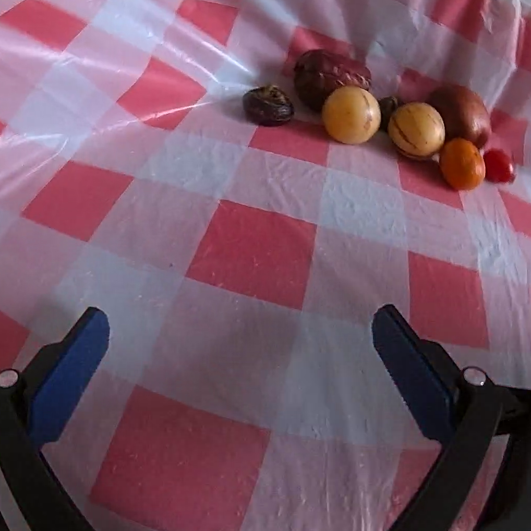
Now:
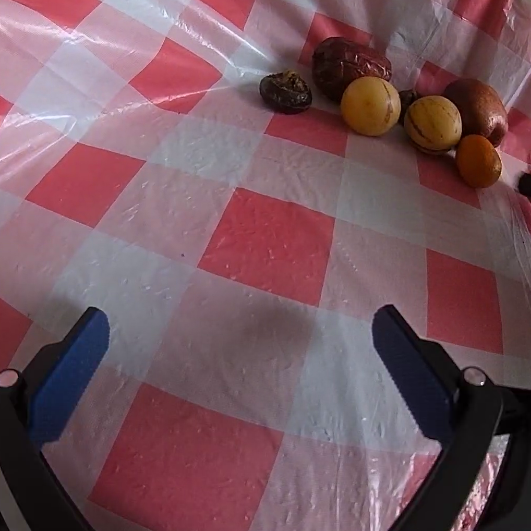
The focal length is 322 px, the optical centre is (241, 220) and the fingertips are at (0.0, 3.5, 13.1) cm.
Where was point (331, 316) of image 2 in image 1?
[315, 318]
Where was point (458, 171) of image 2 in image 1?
[442, 175]
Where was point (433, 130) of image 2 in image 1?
[418, 136]
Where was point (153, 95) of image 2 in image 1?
[140, 112]
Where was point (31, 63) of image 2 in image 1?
[22, 84]
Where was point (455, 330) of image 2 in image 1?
[438, 329]
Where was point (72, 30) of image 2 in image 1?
[62, 51]
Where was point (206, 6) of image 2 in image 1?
[189, 23]
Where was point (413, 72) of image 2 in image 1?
[393, 79]
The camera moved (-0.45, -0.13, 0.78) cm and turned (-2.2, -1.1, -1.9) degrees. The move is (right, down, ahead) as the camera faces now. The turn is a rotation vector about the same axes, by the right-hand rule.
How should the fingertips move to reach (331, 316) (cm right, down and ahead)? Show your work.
In image 1: (315, 318)
Lens distortion: too large to triangulate
Depth ~ 13.1 cm
Right of the camera ~ 3.9 cm
Down from the camera ~ 4.1 cm
From the fingertips = (right, down, depth) - fingertips = (3.9, 4.1, 13.1) - (0.0, 3.5, 13.1) = (3.9, 0.6, 0.0) cm
Is that point where the fingertips would close? maybe
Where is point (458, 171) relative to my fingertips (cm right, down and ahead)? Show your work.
In image 1: (442, 175)
Lens distortion: too large to triangulate
Depth ~ 21.1 cm
Right of the camera ~ 17.2 cm
Down from the camera ~ -3.9 cm
From the fingertips = (right, down, depth) - fingertips = (17.2, -3.9, 21.1) - (0.0, 3.5, 13.1) = (17.2, -7.4, 8.0) cm
Is that point where the fingertips would close? no
